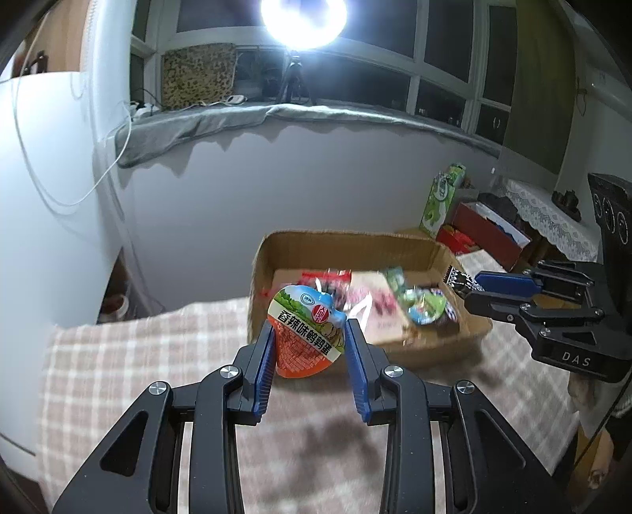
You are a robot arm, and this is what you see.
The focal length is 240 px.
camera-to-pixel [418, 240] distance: 12.9 in
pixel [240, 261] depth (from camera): 29.9 in
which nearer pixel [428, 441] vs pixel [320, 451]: pixel [428, 441]
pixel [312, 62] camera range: 39.7 in
